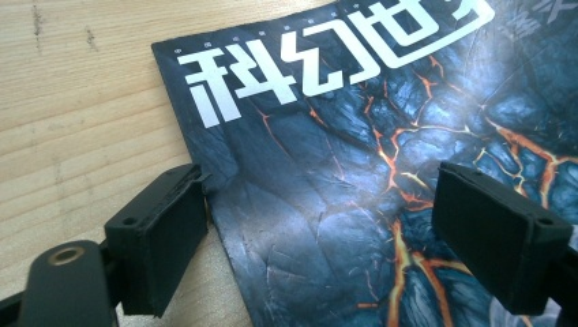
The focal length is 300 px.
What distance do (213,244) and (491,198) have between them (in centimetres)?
7.7

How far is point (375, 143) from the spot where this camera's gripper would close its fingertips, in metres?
0.029

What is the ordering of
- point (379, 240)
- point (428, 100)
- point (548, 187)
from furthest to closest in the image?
1. point (428, 100)
2. point (548, 187)
3. point (379, 240)

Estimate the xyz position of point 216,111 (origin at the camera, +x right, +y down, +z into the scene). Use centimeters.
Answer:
(-2.8, -2.0, 11.1)

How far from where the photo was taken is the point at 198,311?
0.093m

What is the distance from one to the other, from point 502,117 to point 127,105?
0.541ft

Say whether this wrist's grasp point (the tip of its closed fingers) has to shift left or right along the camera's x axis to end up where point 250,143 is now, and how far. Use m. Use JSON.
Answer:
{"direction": "left", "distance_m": 0.023}

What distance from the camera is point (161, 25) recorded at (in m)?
0.151

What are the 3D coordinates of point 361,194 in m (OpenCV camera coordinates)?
(0.023, 0.010, 0.096)

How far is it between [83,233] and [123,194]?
0.018 meters

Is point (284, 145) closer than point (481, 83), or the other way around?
point (284, 145)

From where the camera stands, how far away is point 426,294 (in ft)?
0.299

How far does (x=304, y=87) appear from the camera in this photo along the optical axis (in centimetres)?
11.8

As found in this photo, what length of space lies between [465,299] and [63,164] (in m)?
0.145

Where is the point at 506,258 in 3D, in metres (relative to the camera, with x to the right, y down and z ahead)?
(0.047, 0.020, 0.063)

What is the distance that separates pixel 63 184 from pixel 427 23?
181 mm

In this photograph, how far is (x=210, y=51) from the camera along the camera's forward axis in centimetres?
13.0

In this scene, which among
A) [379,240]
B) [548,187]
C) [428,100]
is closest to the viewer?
[379,240]

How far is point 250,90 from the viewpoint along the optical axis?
0.377 ft

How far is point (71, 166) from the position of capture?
0.111 meters

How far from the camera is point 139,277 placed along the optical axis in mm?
63

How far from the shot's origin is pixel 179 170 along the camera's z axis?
87 millimetres

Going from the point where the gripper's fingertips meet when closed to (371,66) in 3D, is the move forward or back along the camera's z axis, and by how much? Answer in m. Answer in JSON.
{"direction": "forward", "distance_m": 0.027}

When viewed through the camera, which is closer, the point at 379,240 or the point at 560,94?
the point at 379,240

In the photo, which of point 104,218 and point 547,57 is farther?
point 547,57

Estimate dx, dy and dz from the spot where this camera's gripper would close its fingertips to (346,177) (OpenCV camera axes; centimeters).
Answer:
(0.9, -0.3, -1.5)
